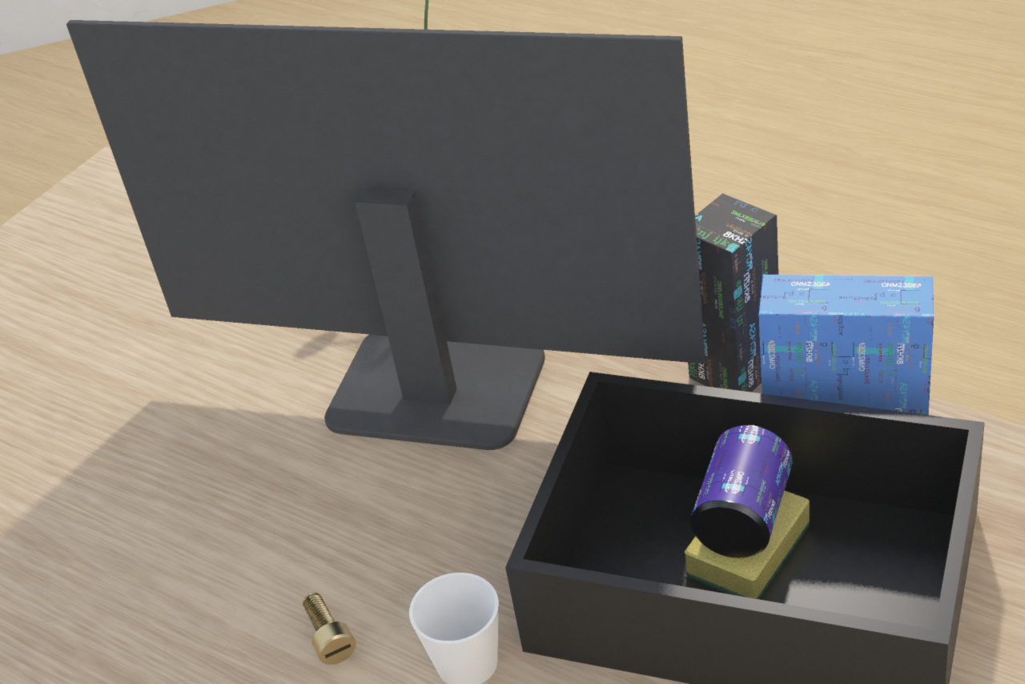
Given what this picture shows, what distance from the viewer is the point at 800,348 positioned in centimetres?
151.0

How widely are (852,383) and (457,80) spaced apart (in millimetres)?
481

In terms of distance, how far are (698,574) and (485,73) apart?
0.510 metres

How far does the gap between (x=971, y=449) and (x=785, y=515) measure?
0.186 m

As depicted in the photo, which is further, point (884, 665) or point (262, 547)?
point (262, 547)

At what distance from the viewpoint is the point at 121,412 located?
1.795m

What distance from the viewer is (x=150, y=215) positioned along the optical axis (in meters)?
1.688

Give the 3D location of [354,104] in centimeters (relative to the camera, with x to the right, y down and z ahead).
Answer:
(-15.2, -22.9, 151.0)

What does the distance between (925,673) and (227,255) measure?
847 mm

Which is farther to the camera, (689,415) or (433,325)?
(433,325)

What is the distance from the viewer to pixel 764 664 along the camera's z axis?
135.5 centimetres

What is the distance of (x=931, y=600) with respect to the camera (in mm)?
1440

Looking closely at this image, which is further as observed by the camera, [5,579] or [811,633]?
[5,579]

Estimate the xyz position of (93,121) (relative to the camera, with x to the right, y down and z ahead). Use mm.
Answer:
(-946, -498, 3539)

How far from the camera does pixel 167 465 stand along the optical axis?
67.63 inches

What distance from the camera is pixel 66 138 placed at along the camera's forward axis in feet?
11.481

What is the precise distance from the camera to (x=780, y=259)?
2.844 meters
